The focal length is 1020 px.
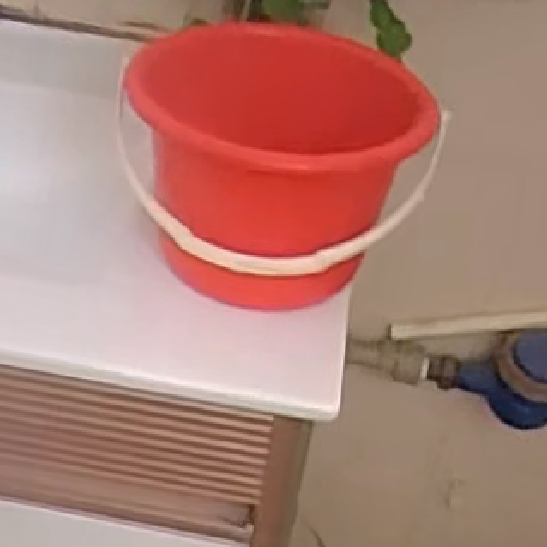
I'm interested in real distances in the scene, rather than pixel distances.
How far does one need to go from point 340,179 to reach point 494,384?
22.27 inches

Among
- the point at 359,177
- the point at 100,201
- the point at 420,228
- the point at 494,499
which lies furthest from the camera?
the point at 494,499

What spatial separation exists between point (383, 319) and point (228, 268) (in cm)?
51.3

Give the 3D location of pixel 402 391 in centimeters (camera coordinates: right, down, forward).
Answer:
(14.1, 13.0, 112.3)

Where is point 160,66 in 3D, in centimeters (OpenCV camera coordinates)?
(-7.7, -14.1, 69.2)

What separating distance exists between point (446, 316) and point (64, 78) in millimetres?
481

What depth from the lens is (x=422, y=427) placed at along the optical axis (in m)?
1.170

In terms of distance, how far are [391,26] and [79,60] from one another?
30.9cm

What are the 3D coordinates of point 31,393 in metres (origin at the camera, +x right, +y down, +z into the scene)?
(-0.153, 0.076, 0.639)

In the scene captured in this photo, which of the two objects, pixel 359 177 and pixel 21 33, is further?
pixel 21 33

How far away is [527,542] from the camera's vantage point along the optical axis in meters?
1.294

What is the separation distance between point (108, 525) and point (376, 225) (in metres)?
0.280

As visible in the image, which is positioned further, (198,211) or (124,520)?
(124,520)

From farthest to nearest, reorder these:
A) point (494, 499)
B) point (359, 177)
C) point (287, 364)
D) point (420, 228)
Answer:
point (494, 499) → point (420, 228) → point (287, 364) → point (359, 177)

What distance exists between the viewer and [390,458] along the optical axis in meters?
1.217

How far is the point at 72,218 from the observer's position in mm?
963

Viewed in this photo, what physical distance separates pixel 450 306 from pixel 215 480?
515mm

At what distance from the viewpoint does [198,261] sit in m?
0.639

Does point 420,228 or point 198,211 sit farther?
point 420,228

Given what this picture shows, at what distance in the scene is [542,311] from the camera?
110.3cm

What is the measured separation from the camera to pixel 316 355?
2.285ft

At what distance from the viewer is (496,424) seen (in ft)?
3.772

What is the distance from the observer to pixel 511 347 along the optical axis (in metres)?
1.103
